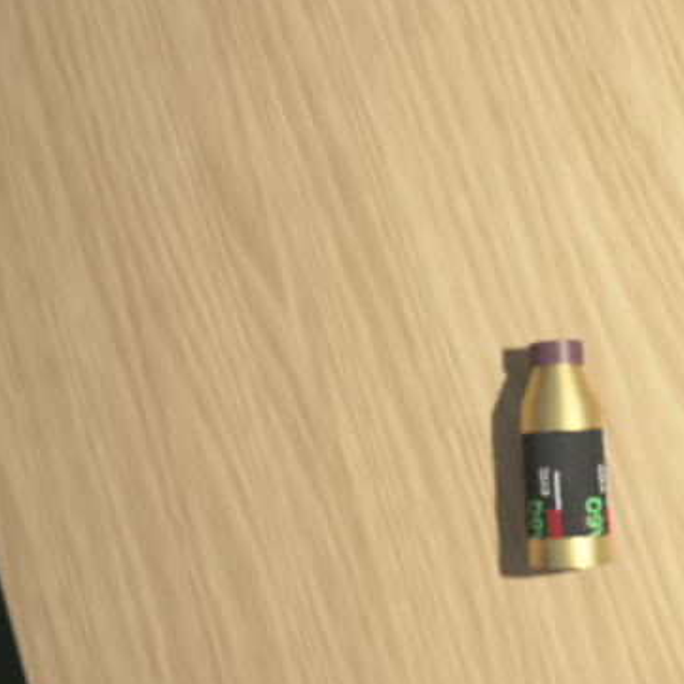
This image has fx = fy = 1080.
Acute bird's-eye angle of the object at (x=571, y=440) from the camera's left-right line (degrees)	87°
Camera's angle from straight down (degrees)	8°
